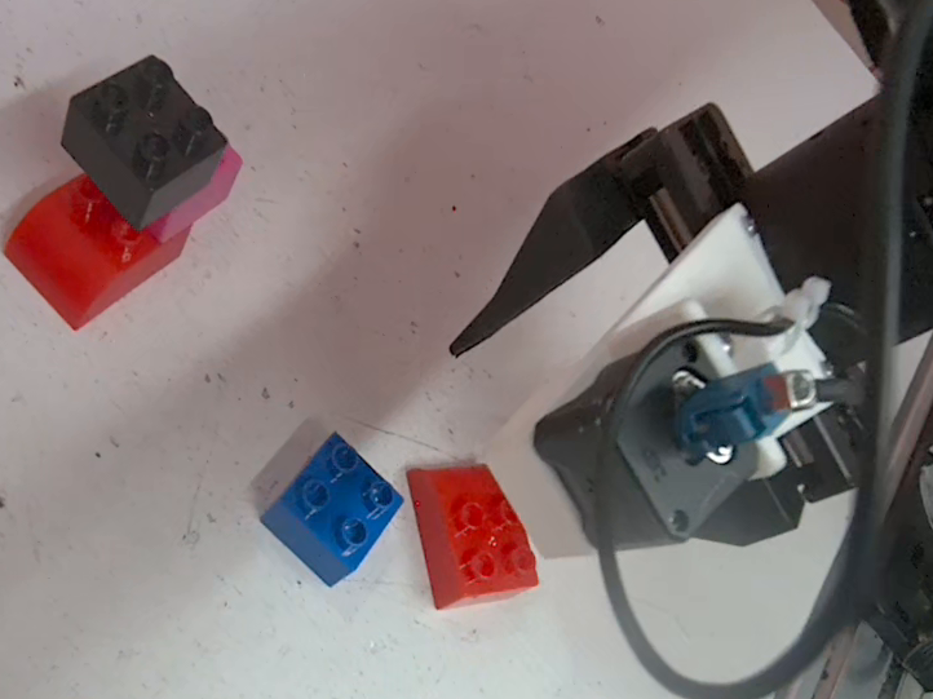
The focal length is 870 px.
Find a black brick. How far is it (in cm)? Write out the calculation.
Location: (145, 137)
Endpoints: (93, 181), (191, 97)
Size in the image = √((191 − 93)² + (181 − 97)²) = 129 px
Actual size ≈ 3.7 cm
Depth = focal length × actual size ÷ size in the image = 870 × 3.7 ÷ 129 = 25.0 cm
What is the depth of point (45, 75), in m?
0.299
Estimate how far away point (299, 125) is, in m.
0.342
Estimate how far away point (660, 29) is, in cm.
48.2
